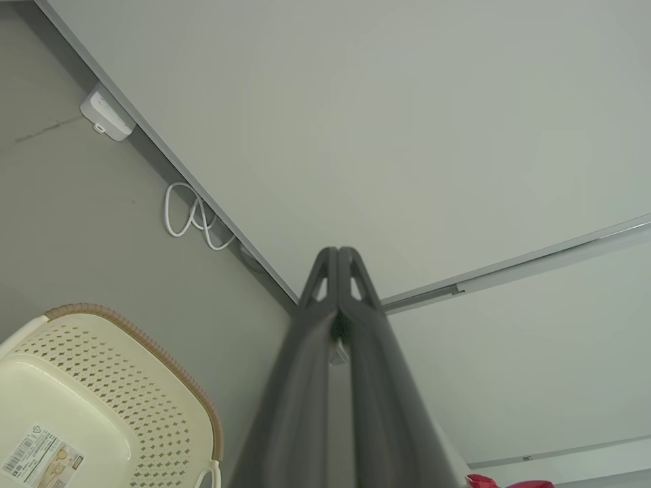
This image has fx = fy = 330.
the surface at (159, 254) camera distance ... 70 cm
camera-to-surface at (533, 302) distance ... 88 cm
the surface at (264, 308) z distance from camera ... 93 cm
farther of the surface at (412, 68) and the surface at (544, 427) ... The surface at (544, 427)
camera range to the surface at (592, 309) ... 88 cm
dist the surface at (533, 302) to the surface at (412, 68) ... 71 cm
